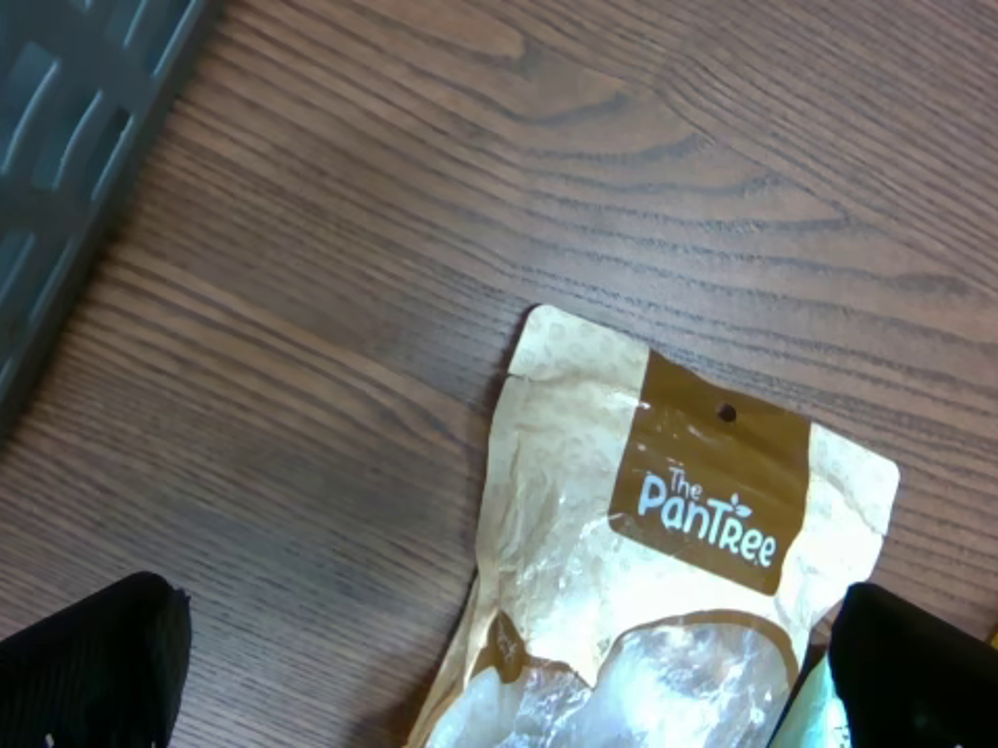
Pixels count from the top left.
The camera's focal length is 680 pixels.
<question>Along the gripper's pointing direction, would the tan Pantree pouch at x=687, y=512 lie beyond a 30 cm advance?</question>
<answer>no</answer>
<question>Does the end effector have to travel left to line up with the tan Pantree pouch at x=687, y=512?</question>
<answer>no</answer>
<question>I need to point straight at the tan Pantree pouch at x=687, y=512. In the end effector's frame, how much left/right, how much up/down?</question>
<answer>6.0 cm to the right, 6.1 cm down</answer>
